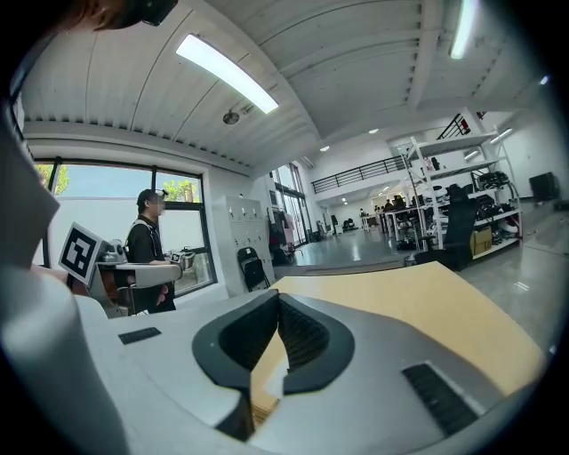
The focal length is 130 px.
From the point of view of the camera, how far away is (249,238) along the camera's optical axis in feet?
7.264

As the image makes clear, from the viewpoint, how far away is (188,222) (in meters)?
2.041

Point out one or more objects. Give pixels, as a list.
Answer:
- person (147,259)

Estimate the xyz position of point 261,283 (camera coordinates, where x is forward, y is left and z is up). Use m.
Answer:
(2.135, 0.349, -0.947)

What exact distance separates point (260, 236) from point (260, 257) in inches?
14.90

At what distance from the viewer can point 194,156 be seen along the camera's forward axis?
6.227 ft

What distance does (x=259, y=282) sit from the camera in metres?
2.037

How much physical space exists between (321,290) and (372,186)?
4.359m

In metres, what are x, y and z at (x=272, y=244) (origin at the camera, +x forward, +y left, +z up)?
(3.234, 0.248, -0.424)

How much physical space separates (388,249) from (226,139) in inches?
140.94

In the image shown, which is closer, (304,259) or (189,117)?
(189,117)

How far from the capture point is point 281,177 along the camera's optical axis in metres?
4.571

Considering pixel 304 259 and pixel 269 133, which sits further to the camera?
pixel 304 259

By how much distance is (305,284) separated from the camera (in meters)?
0.757

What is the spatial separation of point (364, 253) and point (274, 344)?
2.638 meters

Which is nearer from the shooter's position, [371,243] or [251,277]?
[251,277]

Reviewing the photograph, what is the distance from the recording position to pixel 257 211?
2.527 metres

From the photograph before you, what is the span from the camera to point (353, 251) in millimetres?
2799
